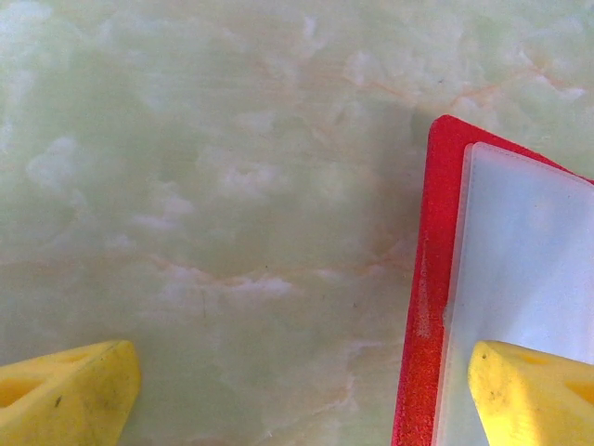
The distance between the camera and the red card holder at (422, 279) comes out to 10.7 centimeters.
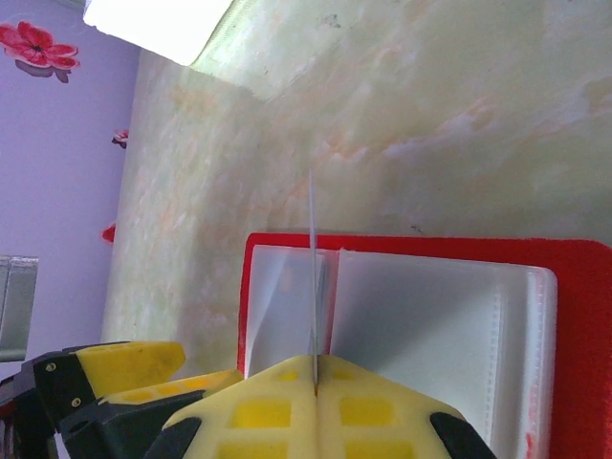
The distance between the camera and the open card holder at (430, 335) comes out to 10.4 centimeters.
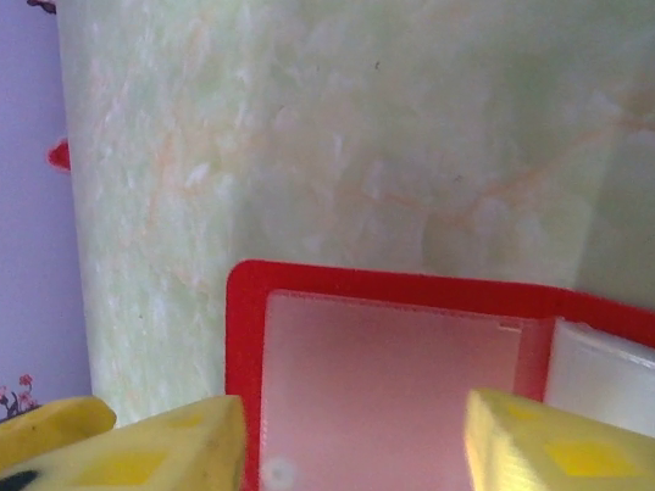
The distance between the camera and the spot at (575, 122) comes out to 9.5 centimeters.
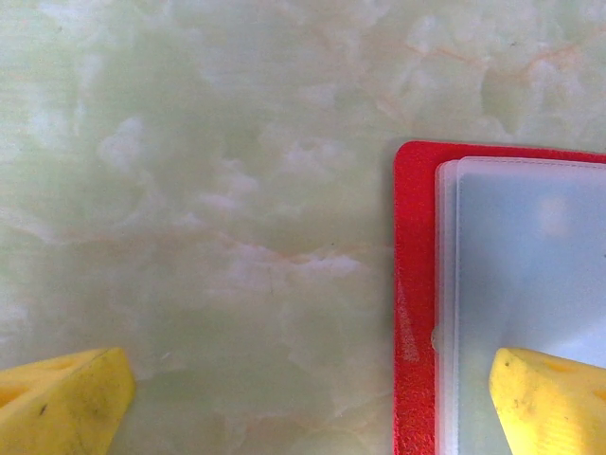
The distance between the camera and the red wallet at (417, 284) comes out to 10.4 centimeters.
